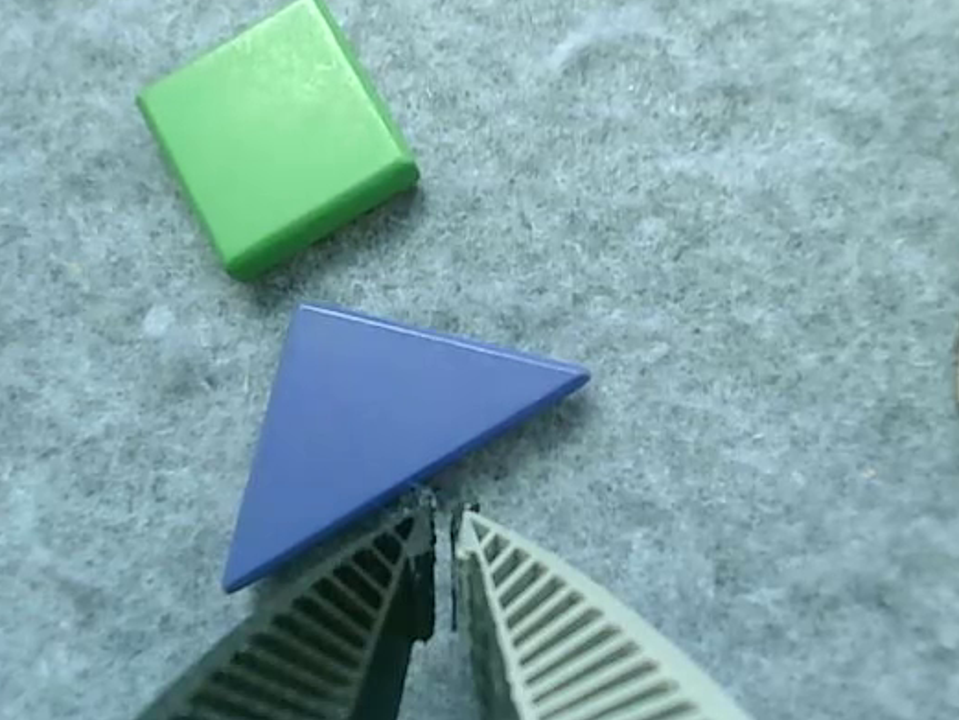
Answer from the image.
How wide do my fingers need to spread to hold the green square (millimeters)? No need to be exact. Answer in a sentence.
=> To fit around the green square, the fingers should spread 35 mm.
Tell me the distance from the viewpoint to the green square. In millimeters, please. No need to be exact. Answer in a sentence.
=> The z-distance from the camera to the green square is 134 mm.
What's the camera's distance to the dark blue triangle (millimeters)? No need to be exact. Answer in a sentence.
=> Measured from the camera, the dark blue triangle is 127 mm away.
